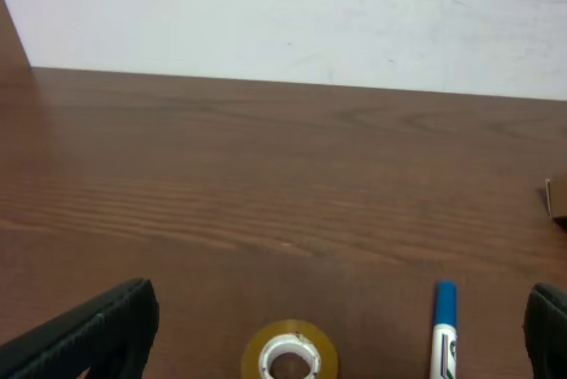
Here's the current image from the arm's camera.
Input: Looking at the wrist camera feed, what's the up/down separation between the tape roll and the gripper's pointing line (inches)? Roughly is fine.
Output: 5 inches down
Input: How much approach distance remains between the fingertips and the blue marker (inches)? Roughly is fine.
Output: about 4 inches
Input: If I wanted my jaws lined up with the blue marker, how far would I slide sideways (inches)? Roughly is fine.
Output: 3 inches right
